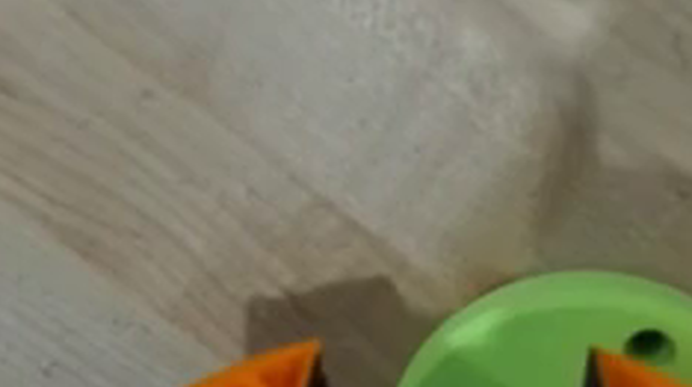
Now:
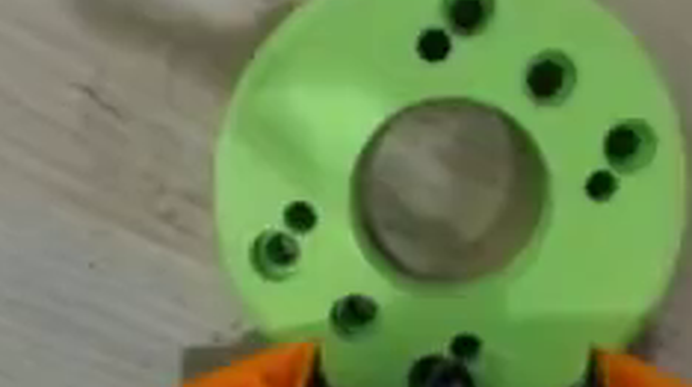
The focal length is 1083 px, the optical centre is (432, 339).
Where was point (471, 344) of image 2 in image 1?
out of view
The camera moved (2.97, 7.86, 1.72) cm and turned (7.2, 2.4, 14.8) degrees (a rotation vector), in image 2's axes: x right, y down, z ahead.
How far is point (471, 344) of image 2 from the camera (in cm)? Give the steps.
Same point in image 1: out of view, so can't triangulate
Estimated depth ≈ 21.2 cm
